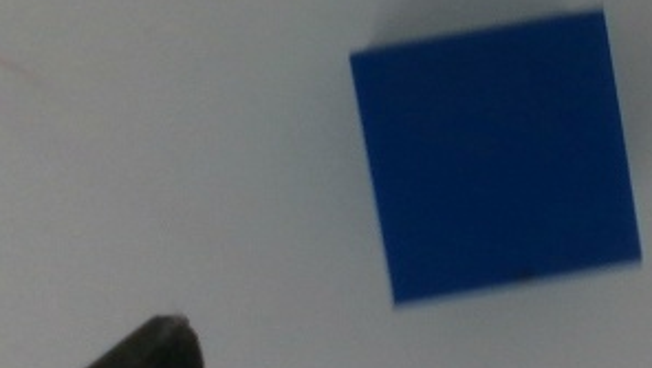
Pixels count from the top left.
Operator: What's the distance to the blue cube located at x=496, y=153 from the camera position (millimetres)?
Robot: 186 mm
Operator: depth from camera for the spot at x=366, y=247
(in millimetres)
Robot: 246 mm
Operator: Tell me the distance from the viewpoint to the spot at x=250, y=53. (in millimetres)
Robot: 242 mm
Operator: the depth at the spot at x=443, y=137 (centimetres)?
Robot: 18.7 cm
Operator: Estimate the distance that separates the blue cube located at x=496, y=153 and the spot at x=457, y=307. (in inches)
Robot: 2.7 in
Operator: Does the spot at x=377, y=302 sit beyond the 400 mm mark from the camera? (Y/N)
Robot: N
